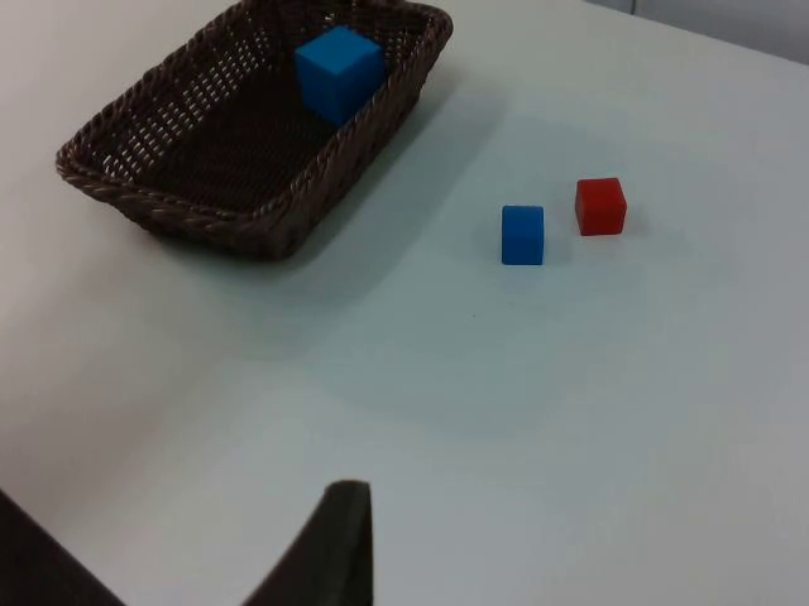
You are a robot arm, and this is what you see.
1. To reach the blue cube located at 341,66, does the basket located at 211,154 need to go left or right, judging by the image?
right
2. If you use the basket located at 211,154 as a reference, is the small red block located at 599,196 on the left or the right in the photo?
right
3. From the small blue block located at 523,221, in which camera directions and by how much does the basket located at 211,154 lie? Left/right, up/down, forward/back please.
23.6 cm to the left, 6.6 cm up, 9.6 cm forward
4. Which direction on screen, down or up, brings the blue cube located at 341,66 to the small blue block located at 523,221?
down
